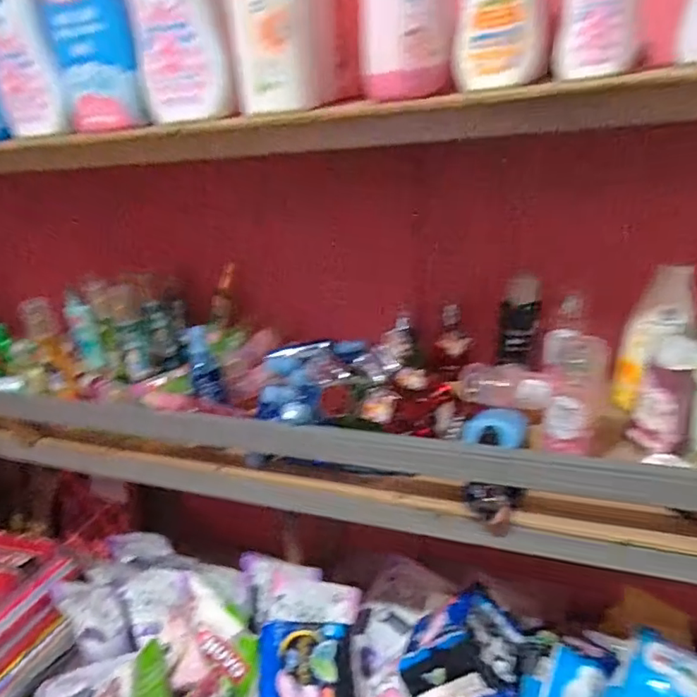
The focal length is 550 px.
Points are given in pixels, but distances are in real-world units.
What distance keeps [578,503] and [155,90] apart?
59.0 centimetres

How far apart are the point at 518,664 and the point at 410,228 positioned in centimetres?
59.8

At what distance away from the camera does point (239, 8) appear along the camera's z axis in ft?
1.69

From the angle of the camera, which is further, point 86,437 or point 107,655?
point 107,655

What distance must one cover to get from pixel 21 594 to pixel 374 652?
559mm

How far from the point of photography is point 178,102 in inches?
22.09

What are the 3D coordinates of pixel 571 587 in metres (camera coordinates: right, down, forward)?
(0.342, 0.375, 0.850)

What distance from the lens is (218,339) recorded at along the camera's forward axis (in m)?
0.82

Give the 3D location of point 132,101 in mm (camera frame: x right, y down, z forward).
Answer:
(-231, -257, 591)

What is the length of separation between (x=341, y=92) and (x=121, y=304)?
408 mm

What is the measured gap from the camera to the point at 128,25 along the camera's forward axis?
0.56 metres

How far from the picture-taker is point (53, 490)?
40.32 inches

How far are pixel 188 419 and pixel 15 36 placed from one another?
463 mm

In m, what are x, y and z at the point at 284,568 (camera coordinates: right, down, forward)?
(-0.098, 0.334, 0.792)

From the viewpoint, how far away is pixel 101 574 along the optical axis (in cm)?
82.0

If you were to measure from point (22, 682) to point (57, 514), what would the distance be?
343 mm

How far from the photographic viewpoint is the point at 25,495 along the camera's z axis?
1.00m

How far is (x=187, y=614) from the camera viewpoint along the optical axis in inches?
30.26

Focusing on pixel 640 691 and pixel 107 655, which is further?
pixel 107 655

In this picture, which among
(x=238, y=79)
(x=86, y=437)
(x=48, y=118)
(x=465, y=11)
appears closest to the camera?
(x=465, y=11)

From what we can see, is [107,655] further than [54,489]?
No

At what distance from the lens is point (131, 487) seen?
100.0 centimetres

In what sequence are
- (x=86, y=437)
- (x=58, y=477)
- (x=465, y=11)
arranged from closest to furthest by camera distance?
(x=465, y=11), (x=86, y=437), (x=58, y=477)
